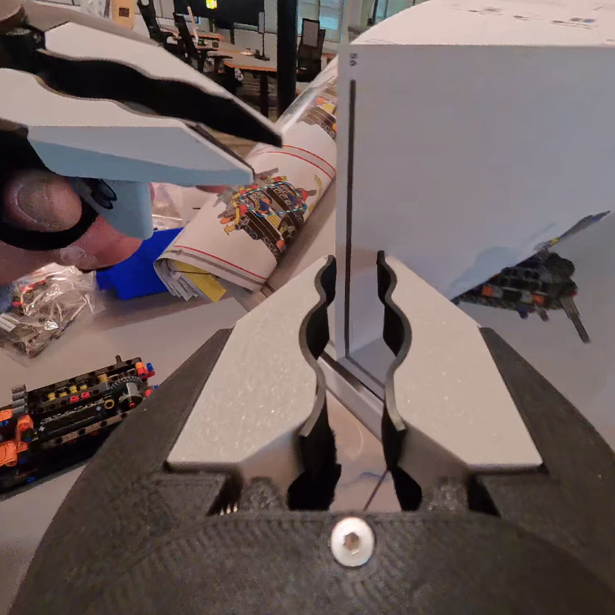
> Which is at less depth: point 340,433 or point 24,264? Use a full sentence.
Of point 340,433 and point 24,264, the lower depth value goes to point 24,264.
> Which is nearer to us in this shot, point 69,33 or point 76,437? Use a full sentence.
Comparing point 69,33 with point 76,437, the nearer to the camera is point 69,33.
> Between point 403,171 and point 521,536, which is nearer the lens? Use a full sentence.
Out of point 521,536 and point 403,171, closest to the camera is point 521,536.
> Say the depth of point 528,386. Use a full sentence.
Measured from the camera, point 528,386 is 7.2 cm away.
